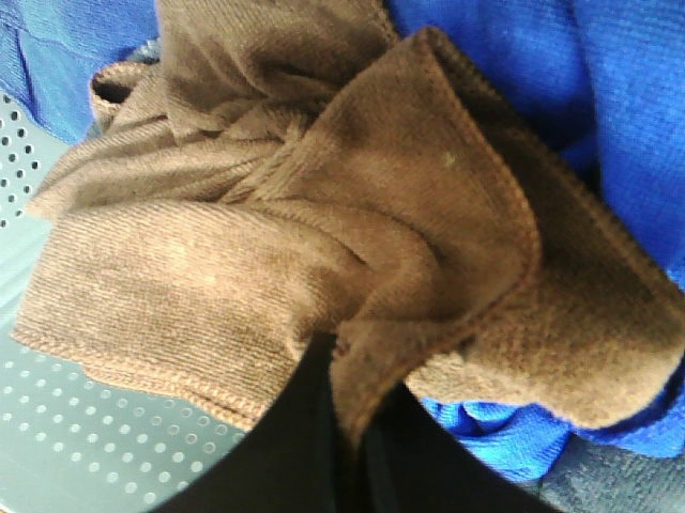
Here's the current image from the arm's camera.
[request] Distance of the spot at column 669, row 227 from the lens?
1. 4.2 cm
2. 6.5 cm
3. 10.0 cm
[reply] 3
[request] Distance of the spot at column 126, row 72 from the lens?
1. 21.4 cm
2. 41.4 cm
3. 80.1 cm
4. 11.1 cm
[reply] 1
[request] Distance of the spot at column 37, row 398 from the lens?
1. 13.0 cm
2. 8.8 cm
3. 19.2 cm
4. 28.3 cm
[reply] 4
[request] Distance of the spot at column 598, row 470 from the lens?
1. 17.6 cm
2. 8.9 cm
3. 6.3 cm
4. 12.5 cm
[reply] 1
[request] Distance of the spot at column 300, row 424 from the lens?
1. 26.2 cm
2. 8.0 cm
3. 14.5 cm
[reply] 2
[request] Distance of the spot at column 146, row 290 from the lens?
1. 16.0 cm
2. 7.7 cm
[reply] 1
